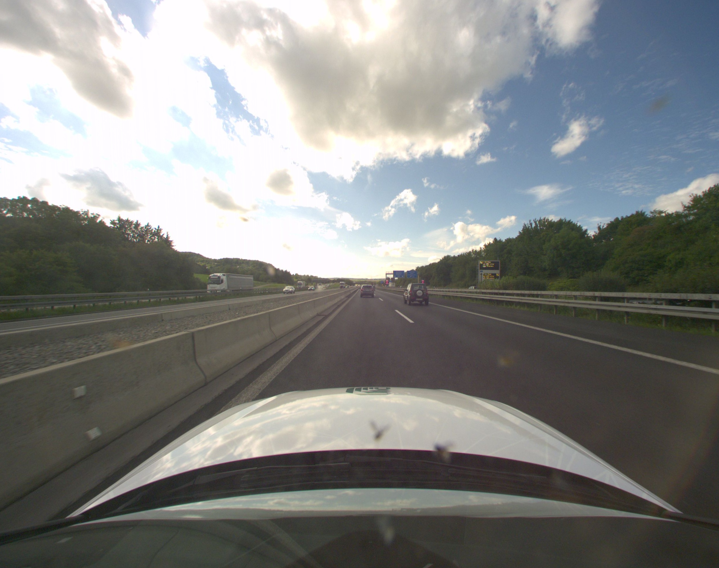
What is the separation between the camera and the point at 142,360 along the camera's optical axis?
3.47 m

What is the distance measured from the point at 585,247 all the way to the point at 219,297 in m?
51.8

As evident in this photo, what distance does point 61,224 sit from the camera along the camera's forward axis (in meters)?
52.2

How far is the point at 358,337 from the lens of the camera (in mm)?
8273

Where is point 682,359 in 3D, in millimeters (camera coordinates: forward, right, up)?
(5115, 6213, -1436)

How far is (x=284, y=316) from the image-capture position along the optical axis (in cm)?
933

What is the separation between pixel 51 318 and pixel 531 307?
29836 mm

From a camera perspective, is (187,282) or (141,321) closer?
(141,321)

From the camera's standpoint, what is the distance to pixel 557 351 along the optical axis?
19.6 ft

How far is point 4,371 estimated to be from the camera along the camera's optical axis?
10.4 feet

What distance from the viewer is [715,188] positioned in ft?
97.7

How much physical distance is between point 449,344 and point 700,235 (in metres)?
41.5

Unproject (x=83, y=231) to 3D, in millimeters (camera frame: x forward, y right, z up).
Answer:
(55320, -54706, 10245)

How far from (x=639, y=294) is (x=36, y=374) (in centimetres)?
1550

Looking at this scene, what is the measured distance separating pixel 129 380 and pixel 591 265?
1951 inches

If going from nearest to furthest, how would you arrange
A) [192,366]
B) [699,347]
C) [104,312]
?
[192,366] < [699,347] < [104,312]

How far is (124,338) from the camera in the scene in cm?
503

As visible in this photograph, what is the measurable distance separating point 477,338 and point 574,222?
2129 inches

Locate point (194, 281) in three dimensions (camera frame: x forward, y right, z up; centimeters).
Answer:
(6117, -3639, 50)

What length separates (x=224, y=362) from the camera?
512 centimetres

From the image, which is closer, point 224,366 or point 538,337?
point 224,366

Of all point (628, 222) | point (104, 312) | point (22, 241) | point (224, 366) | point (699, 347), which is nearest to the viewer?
point (224, 366)

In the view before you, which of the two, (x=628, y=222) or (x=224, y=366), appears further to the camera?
(x=628, y=222)
